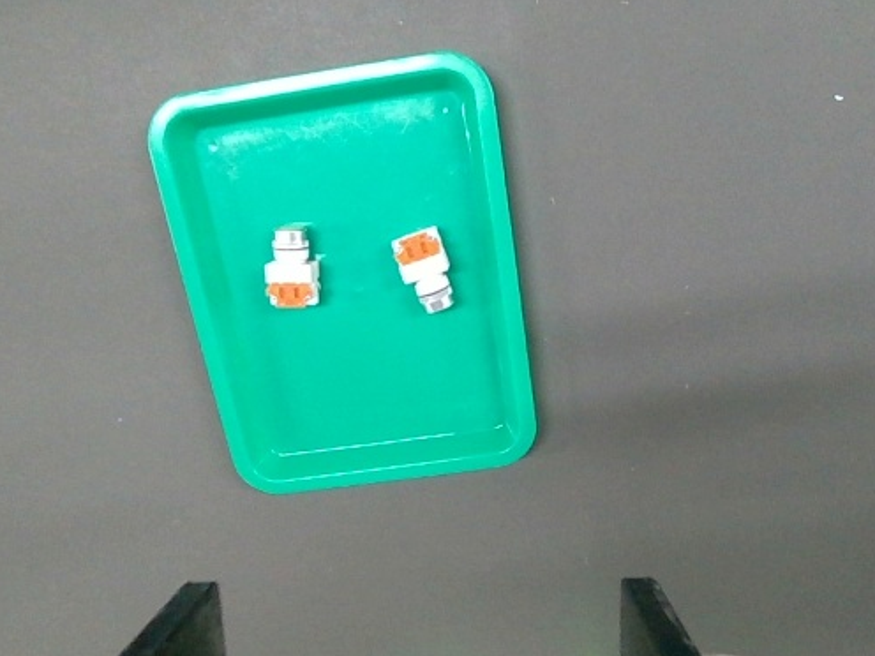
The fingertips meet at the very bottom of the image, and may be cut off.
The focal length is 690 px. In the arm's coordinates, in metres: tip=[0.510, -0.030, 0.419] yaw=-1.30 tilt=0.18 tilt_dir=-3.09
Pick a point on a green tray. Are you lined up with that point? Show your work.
Green tray: pixel (358, 387)
Going straight down, the gripper lands at: (474, 307)
Gap right in the image ≈ -0.103 m
Gap up in the image ≈ -0.069 m
Image right, in the arm's axes = (cos(yaw), sin(yaw)) = (cos(-1.30), sin(-1.30)) = (0.267, -0.964)
Image up, in the arm's axes = (-sin(yaw), cos(yaw)) = (0.964, 0.267)
Move = gap right × image right + gap up × image up = -0.103 × (0.267, -0.964) + (-0.069) × (0.964, 0.267) = (-0.094, 0.081) m
Target = tip + move = (0.510, -0.030) + (-0.094, 0.081) = (0.416, 0.051) m
Distance to move = √((-0.094)² + 0.081²) = 0.124 m
Lined up (within 0.02 m)? 0.124 ≥ 0.02, so no
